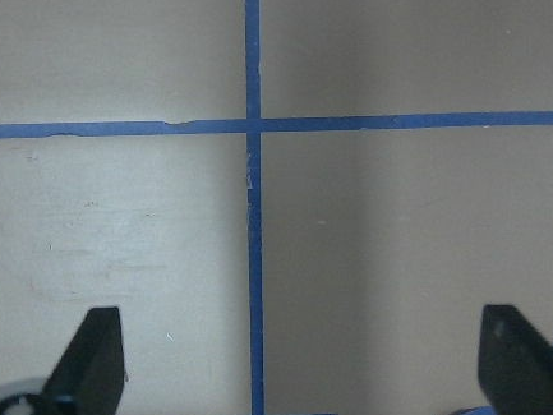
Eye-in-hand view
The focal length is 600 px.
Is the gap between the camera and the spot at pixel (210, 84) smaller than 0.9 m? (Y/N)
Y
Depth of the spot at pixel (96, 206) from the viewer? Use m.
0.424 m
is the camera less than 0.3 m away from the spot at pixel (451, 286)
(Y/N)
N
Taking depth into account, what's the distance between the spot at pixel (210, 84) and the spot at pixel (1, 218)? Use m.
0.177 m
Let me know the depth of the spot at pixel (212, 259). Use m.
0.441 m
